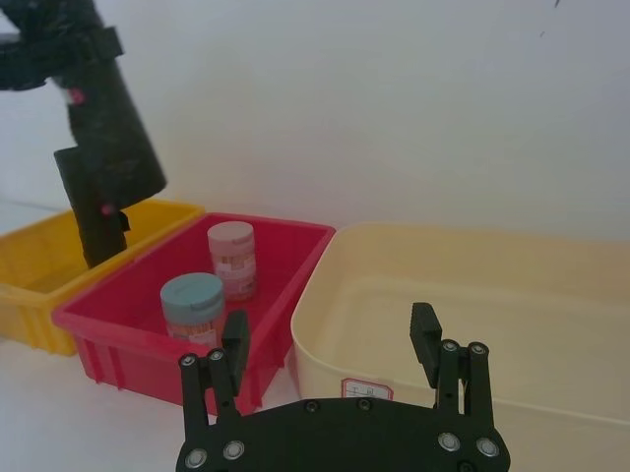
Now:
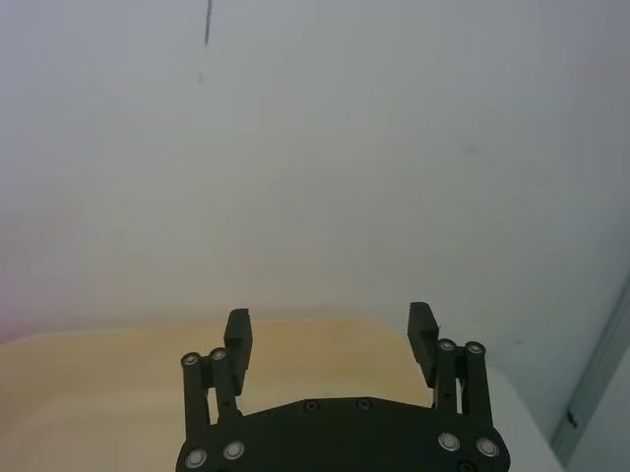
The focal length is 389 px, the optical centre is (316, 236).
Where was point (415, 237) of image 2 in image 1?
out of view
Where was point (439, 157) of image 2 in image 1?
out of view
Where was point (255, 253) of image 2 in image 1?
[549, 185]
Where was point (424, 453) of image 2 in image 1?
on the gripper
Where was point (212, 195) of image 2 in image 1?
[525, 131]
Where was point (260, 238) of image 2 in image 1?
[557, 171]
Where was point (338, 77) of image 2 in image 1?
out of view
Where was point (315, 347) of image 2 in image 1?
[599, 270]
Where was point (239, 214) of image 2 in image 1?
[544, 149]
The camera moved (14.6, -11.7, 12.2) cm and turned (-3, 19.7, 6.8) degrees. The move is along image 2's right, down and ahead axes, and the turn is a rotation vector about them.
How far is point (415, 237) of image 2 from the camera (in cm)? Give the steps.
Same point in image 1: out of view, so can't triangulate
Depth by eye ≈ 35.6 cm
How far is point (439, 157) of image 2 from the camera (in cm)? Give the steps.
Same point in image 1: out of view, so can't triangulate
Depth by eye ≈ 31.9 cm
